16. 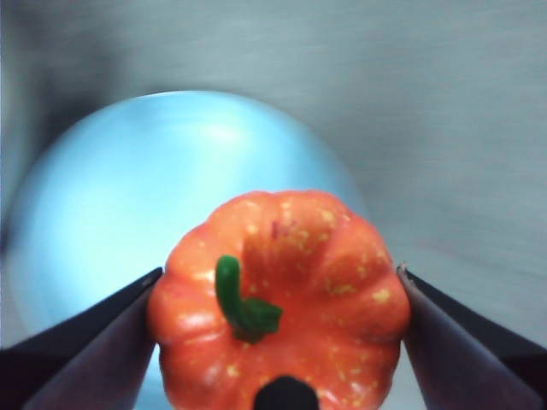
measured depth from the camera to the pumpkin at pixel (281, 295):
101 millimeters
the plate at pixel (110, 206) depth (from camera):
255 millimeters
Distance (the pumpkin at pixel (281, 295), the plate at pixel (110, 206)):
192 millimeters
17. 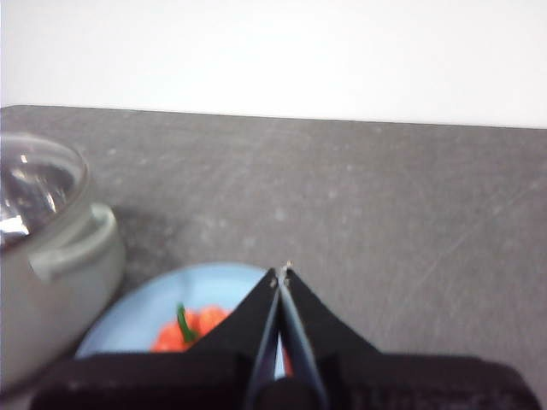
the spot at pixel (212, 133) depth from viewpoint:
736 millimeters
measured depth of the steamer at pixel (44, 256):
280 millimeters
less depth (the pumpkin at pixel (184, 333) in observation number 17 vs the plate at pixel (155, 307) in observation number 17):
the pumpkin
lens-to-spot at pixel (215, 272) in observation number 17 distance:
398 millimeters
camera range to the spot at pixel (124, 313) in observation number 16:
97 millimeters
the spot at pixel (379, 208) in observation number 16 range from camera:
286 millimeters
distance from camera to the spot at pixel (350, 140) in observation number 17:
681 millimeters
